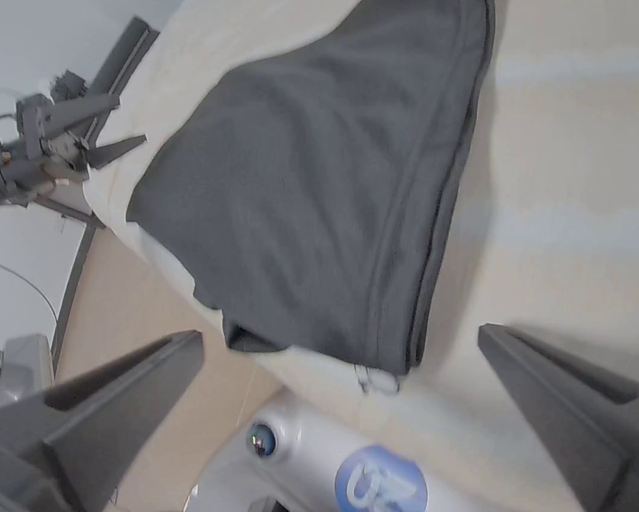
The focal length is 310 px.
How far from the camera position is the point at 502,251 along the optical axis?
110 millimetres

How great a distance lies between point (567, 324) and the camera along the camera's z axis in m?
0.090

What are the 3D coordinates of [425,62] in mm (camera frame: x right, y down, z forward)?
(57, -99, 137)

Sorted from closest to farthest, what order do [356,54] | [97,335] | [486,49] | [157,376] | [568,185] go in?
[157,376] < [568,185] < [486,49] < [356,54] < [97,335]

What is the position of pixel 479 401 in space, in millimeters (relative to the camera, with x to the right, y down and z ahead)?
(57, 56, 106)

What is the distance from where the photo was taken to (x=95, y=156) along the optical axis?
0.282 m

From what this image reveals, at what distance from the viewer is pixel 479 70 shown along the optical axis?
0.398 feet

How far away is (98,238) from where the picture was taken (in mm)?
2576

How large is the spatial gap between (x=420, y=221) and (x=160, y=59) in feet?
2.819

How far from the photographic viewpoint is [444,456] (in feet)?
0.386

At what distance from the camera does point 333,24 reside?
21.3 cm

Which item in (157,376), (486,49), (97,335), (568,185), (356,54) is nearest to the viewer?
(157,376)

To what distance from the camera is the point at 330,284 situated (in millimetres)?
150

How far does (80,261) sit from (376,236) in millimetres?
3247

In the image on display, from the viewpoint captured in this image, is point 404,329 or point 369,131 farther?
point 369,131

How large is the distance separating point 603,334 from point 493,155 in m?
0.082

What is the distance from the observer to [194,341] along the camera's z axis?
0.313 feet

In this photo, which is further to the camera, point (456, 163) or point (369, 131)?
point (369, 131)

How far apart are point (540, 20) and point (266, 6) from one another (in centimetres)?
34.4

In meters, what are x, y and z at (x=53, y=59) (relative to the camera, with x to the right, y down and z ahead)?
(-2.001, -1.286, 1.559)

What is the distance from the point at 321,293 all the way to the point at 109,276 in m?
2.470

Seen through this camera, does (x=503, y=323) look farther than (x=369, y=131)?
No

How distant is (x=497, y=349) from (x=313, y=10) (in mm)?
310
